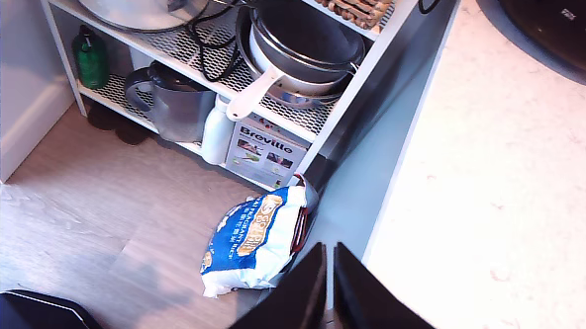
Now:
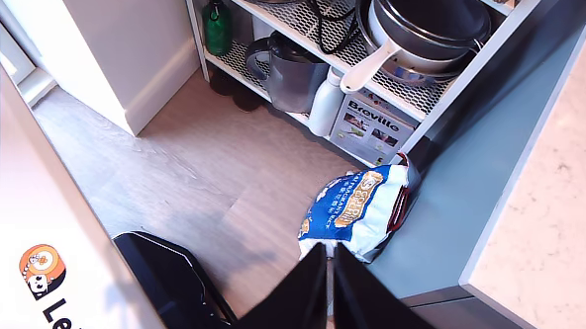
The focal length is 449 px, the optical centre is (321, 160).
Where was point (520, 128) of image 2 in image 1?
[393, 144]
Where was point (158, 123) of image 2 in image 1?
[30, 165]
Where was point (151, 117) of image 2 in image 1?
[22, 159]
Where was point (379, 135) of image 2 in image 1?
[274, 159]
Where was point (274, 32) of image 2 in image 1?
[154, 61]
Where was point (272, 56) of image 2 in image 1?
[154, 86]
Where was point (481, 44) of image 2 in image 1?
[357, 67]
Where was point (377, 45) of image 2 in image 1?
[261, 72]
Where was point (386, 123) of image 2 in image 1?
[279, 146]
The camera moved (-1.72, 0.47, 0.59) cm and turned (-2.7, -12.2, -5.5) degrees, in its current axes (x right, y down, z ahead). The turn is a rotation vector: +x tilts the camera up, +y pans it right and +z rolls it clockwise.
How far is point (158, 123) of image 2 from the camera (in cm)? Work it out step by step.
Match in image 1: (30, 165)
Lens distortion: small
Without the rotation = (30, 165) rotated by (2.7, 12.2, 5.5) degrees = (152, 124)
Parallax in x = 152 - 158 = -6 px, too small to triangulate
Depth ≈ 130.1 cm
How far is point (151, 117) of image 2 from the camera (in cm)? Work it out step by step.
Match in image 1: (22, 159)
Lens distortion: small
Without the rotation = (22, 159) rotated by (2.7, 12.2, 5.5) degrees = (146, 118)
Parallax in x = 146 - 151 = -5 px, too small to triangulate
Depth ≈ 129.3 cm
